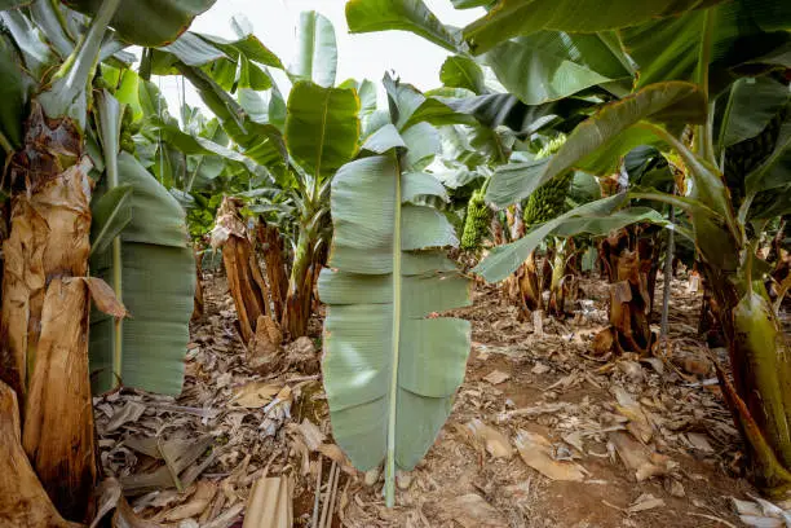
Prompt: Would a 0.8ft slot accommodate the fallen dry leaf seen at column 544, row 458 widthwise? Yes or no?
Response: yes

